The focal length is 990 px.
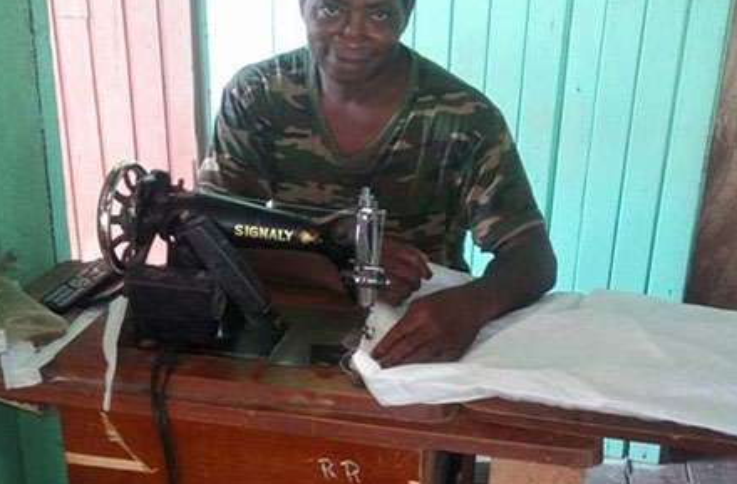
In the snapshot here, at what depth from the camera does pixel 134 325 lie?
1.31 m

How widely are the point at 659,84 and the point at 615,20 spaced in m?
0.18

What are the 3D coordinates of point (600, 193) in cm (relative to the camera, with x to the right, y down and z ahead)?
(56, -12, 242)

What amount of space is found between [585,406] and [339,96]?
73 cm

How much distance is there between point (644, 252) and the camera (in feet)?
7.98

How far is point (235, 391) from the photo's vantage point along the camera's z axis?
3.98ft

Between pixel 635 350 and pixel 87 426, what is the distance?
712 mm

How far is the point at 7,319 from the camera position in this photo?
4.41ft

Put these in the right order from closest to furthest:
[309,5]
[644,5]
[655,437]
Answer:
[655,437] < [309,5] < [644,5]

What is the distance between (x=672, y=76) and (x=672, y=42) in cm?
8

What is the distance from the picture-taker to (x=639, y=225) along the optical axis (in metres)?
2.42

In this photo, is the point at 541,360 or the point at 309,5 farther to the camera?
the point at 309,5

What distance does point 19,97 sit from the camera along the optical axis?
1570 mm

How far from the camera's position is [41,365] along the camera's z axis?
1.25 meters

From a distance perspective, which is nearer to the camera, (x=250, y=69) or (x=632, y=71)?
(x=250, y=69)

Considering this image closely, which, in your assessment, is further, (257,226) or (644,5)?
(644,5)

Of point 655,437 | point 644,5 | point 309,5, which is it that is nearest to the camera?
point 655,437

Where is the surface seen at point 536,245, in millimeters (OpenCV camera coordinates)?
(258, 5, 1522)

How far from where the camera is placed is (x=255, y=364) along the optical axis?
1258mm

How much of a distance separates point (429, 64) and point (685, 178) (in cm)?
94

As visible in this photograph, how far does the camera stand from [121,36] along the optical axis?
261 cm

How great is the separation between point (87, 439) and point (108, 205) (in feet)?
1.03

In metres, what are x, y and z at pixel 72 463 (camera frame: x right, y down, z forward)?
(-0.40, 0.30, 1.33)
